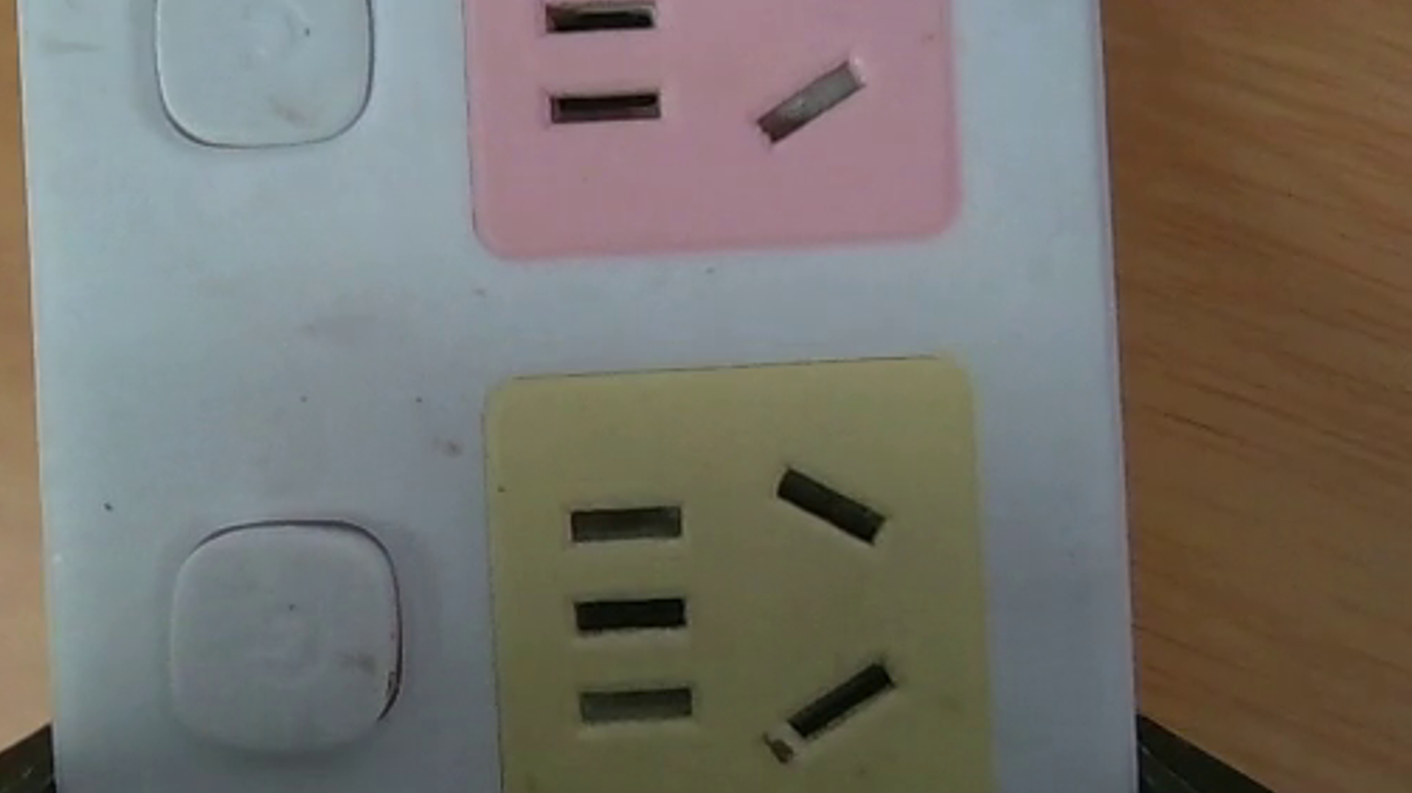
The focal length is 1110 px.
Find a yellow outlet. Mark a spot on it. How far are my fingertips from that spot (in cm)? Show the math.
Where the fingertips would meet: pixel (601, 774), depth ≈ 9.5 cm
Yellow outlet: pixel (735, 552), depth ≈ 7.3 cm
Forward = object depth − fingertip depth = 7.3 − 9.5 = -2.2 cm
Right of the fingertips ≈ 0.9 cm
Down from the fingertips ≈ -2.3 cm
Straight-line distance = √(forward² + right² + down²) = √((-2.2)² + 0.9² + (-2.3)²) = 3.3 cm
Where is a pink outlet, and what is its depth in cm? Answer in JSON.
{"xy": [710, 4], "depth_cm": 7.4}
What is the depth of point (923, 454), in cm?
7.3
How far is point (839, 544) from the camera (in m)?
0.073
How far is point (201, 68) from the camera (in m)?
0.076
